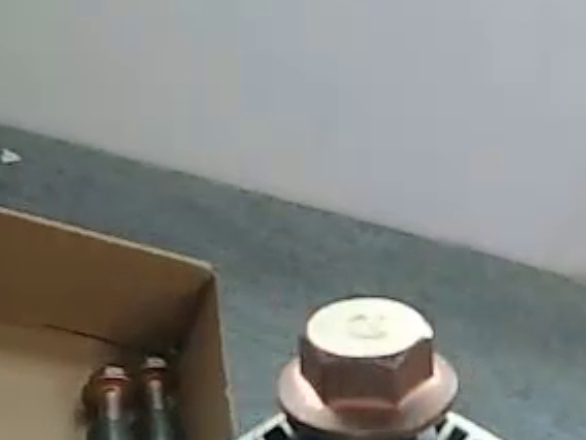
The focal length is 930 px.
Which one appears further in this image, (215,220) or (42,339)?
(215,220)

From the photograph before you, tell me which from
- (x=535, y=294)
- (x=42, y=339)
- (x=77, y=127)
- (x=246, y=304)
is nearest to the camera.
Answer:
(x=42, y=339)

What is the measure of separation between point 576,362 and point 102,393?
357 mm

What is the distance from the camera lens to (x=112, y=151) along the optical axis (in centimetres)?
54.3

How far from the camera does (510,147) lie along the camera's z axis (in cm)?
60.9

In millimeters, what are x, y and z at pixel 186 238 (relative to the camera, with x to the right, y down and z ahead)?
(-56, 10, 505)

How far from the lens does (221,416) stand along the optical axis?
33.6 cm

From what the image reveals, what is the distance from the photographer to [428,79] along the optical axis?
1.851 feet

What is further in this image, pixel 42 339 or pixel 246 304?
pixel 246 304

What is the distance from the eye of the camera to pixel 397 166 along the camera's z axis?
0.594 meters

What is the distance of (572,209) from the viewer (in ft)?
2.154

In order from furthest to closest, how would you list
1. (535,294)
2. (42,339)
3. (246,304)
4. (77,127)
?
(535,294) > (77,127) > (246,304) > (42,339)

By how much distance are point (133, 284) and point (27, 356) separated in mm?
49

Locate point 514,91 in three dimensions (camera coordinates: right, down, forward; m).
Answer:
(0.141, -0.082, 0.585)

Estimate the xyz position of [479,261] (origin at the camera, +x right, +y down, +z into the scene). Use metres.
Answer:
(0.133, 0.029, 0.656)

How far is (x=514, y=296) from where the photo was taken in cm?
63.9

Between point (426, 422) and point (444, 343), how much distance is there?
44.1cm

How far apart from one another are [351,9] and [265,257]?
0.479 ft

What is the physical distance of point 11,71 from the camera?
0.505 metres

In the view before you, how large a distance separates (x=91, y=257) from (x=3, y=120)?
0.552 feet

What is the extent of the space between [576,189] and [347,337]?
568mm

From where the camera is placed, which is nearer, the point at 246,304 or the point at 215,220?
the point at 246,304

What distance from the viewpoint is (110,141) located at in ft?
1.772
